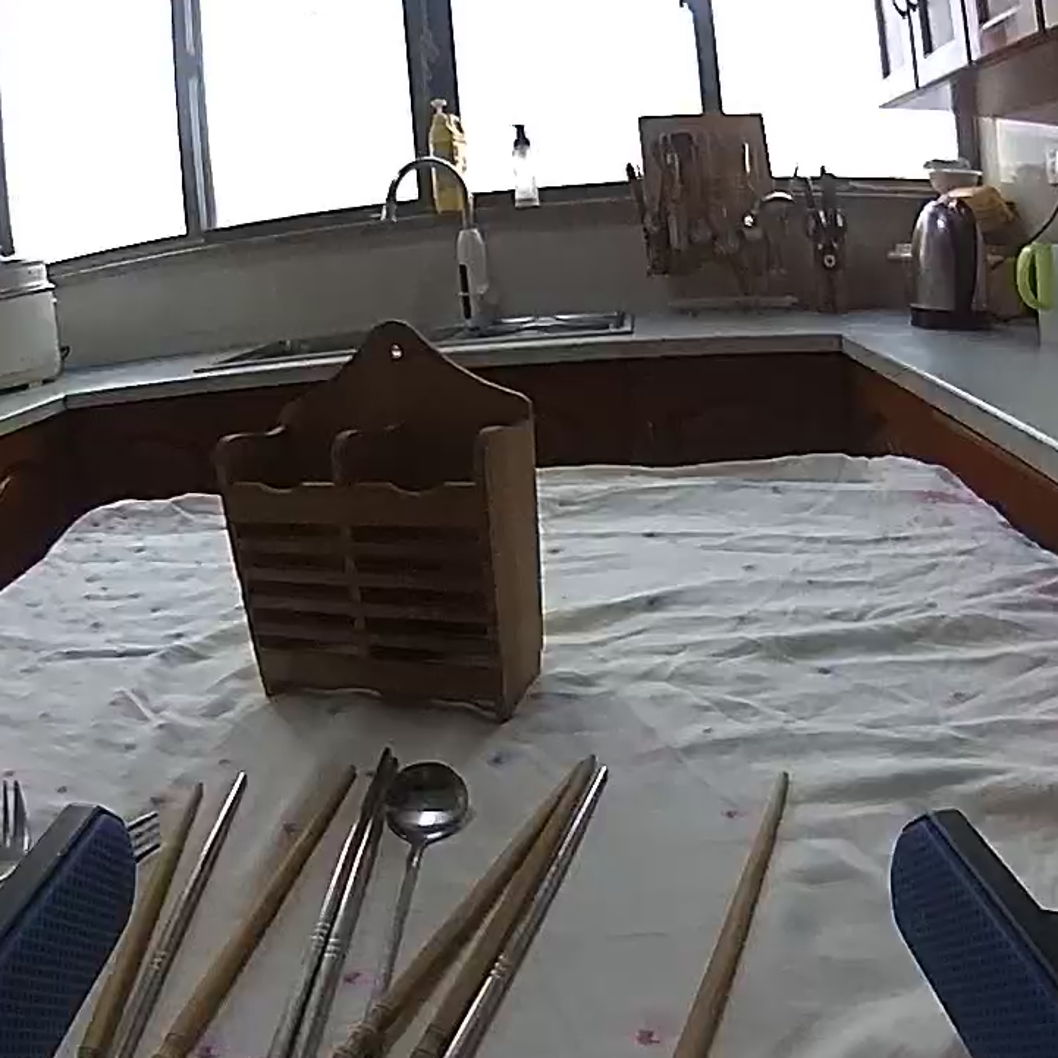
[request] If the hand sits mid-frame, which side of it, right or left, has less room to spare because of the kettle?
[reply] Right
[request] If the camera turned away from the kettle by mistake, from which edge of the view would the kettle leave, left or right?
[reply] Right
